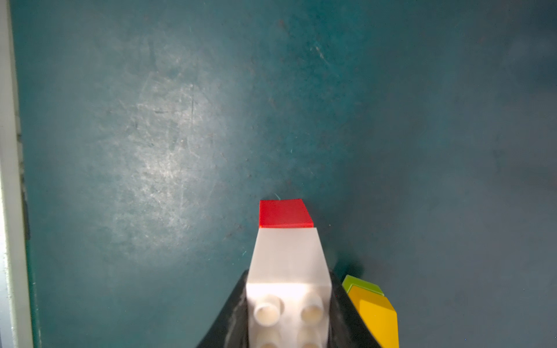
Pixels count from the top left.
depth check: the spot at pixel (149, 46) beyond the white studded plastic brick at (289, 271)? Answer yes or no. Yes
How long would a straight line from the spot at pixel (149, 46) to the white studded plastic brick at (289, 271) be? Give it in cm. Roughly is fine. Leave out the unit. 15
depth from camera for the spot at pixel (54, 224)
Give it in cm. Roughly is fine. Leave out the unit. 13
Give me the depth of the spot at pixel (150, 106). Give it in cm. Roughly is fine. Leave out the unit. 13
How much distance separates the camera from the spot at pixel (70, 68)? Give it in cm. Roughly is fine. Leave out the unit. 12
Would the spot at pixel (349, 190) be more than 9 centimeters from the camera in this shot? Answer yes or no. Yes
